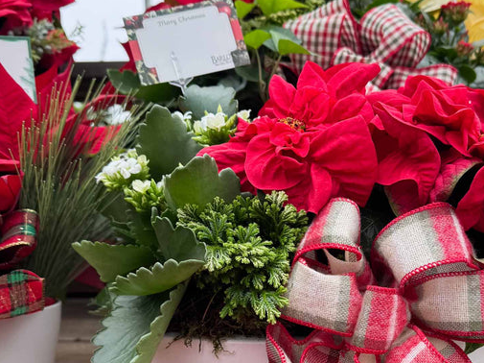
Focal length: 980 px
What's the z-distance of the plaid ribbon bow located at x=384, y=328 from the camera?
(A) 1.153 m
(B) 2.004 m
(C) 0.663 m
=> C
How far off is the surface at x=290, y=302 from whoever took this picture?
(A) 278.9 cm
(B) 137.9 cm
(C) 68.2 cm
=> C
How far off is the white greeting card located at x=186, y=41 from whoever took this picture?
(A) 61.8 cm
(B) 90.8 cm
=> B
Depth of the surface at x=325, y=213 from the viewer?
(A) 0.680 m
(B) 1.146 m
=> A
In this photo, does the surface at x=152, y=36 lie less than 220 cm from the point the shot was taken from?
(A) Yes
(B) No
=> A
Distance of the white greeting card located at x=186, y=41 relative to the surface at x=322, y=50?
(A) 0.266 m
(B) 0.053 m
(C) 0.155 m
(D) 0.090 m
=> C
